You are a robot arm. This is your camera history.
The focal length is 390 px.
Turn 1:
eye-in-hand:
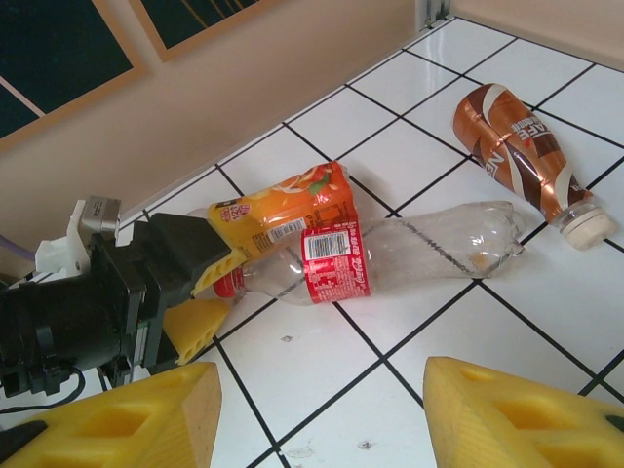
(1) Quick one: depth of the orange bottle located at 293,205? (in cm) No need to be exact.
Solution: Estimated at 32 cm.
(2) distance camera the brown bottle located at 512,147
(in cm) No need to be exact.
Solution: It's roughly 32 cm from the lens.
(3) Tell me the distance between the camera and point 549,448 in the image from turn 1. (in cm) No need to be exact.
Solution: I'd say 6 cm.
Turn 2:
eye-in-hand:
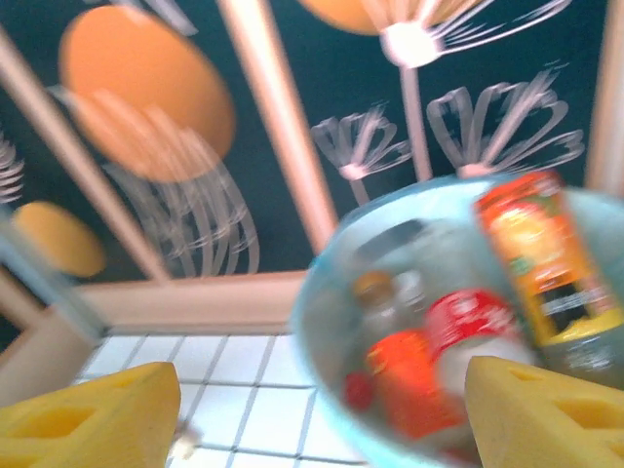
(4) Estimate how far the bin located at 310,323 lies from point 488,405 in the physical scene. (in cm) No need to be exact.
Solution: Close to 22 cm.
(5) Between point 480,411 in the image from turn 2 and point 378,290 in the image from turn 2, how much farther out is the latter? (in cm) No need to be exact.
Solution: 27 cm more distance.
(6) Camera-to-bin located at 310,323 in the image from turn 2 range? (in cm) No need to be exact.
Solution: 30 cm from the camera.
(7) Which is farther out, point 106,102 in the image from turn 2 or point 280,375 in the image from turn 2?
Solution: Point 280,375 in the image from turn 2 is further.
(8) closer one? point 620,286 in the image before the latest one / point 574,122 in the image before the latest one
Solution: It looks like point 620,286 in the image before the latest one is nearer.
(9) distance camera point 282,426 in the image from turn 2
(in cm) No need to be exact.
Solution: 55 cm, roughly.
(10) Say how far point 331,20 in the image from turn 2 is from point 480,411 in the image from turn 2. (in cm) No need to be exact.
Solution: 40 cm
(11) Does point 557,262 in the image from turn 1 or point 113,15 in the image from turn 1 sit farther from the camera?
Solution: Looks like point 113,15 in the image from turn 1.
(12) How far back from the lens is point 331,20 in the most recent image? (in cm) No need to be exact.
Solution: Close to 39 cm.
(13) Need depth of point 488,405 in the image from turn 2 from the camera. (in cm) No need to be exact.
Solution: Close to 8 cm.
